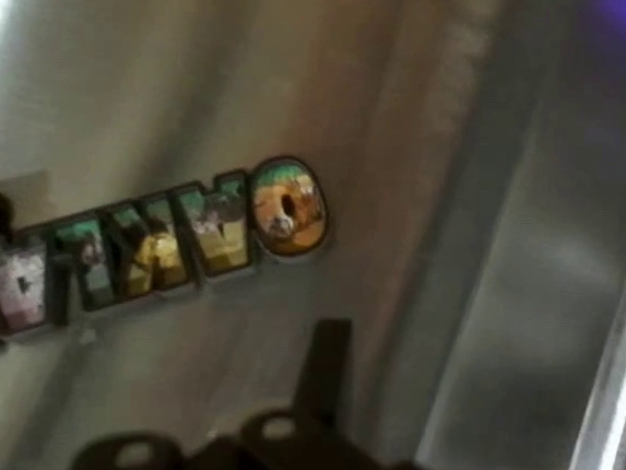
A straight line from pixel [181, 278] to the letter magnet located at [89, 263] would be 28 mm long.
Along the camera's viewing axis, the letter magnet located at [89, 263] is 252 mm out.
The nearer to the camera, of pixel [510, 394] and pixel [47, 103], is pixel [510, 394].
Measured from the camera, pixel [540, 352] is 242 mm away.
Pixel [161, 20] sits 284 mm from the camera.
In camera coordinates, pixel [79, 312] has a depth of 253 mm.
